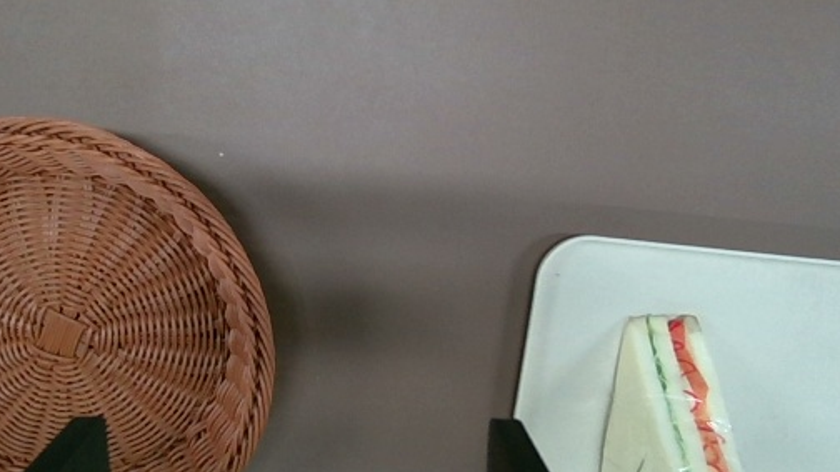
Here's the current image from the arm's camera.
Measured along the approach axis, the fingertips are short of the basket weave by 0.27 m.
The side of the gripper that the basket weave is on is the left.
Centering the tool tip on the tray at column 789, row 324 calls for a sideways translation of 0.33 m right.
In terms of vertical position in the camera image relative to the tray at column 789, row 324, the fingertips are further down.
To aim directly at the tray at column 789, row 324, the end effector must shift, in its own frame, down.
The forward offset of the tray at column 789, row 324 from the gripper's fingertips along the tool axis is 0.28 m.
